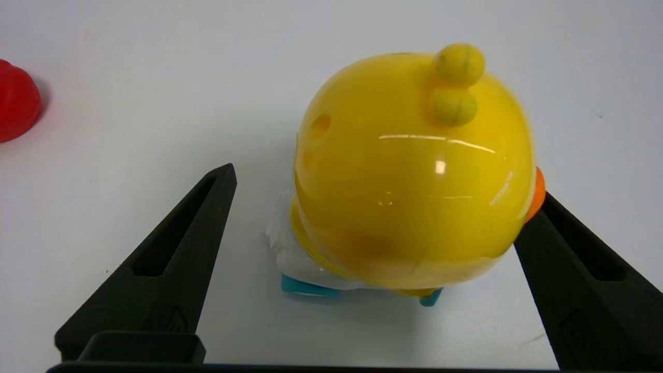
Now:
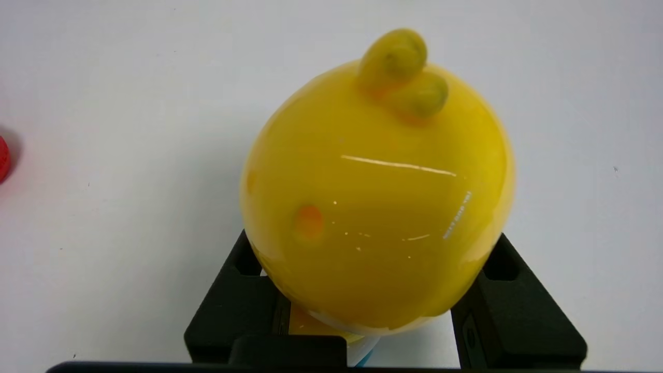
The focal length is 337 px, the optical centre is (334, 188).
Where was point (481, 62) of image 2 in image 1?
[471, 39]
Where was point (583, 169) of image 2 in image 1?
[561, 133]
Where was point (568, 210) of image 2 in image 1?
[547, 167]
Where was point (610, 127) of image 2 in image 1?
[587, 97]
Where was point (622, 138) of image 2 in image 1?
[597, 107]
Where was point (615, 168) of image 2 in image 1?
[590, 132]
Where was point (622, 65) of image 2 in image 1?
[599, 43]
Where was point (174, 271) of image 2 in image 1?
hidden
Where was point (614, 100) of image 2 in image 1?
[590, 74]
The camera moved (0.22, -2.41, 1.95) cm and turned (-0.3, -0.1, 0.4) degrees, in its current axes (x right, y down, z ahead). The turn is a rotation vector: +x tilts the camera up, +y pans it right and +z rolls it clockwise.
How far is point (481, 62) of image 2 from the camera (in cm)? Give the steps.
In image 1: (471, 39)
Lens distortion: small
Without the rotation = (471, 39) rotated by (0.3, 0.1, -0.4) degrees = (471, 36)
Shift in y = 36 − 62 = -26 px
Pixels from centre = 36 − 188 = -152 px
Depth = (focal length × move down − pixels from centre × move ahead) / shift = (337 × (-2.41) − (-152) × 1.95) / (-26) = (-812.17 − (-296.4)) / (-26) = -515.77 / (-26) = 19.8 cm
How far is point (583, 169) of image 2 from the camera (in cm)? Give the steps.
In image 1: (561, 133)
Lens distortion: small
Without the rotation = (561, 133) rotated by (0.3, 0.1, -0.4) degrees = (562, 130)
Shift in y = 130 − 169 = -39 px
Pixels from centre = 130 − 188 = -58 px
Depth = (focal length × move down − pixels from centre × move ahead) / shift = (337 × (-2.41) − (-58) × 1.95) / (-39) = (-812.17 − (-113.1)) / (-39) = -699.07 / (-39) = 17.9 cm
